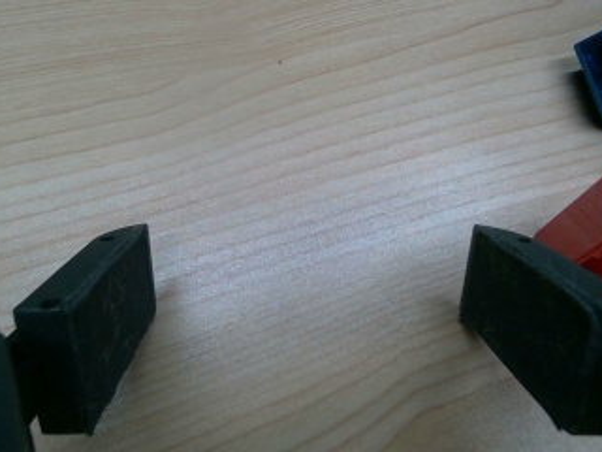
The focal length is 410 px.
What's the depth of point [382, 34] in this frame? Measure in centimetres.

15.7 centimetres

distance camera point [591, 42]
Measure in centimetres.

14.2 centimetres

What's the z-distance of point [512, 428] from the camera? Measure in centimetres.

9.4 centimetres

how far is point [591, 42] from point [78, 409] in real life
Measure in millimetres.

178 millimetres

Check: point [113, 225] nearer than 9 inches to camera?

yep

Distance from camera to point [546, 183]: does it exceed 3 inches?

yep

